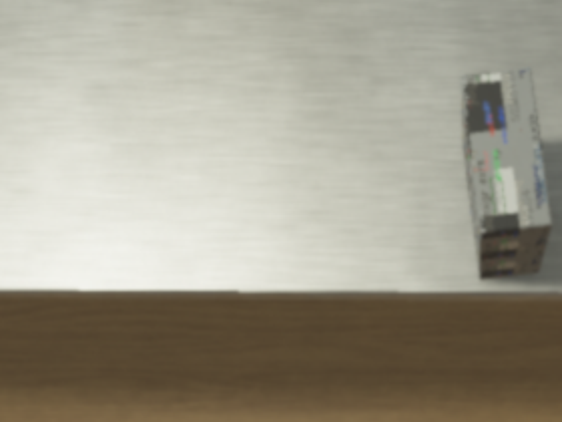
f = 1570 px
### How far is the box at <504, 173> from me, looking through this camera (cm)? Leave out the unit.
81.6

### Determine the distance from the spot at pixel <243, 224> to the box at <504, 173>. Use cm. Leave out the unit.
23.7

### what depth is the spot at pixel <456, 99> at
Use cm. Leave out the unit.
100.5

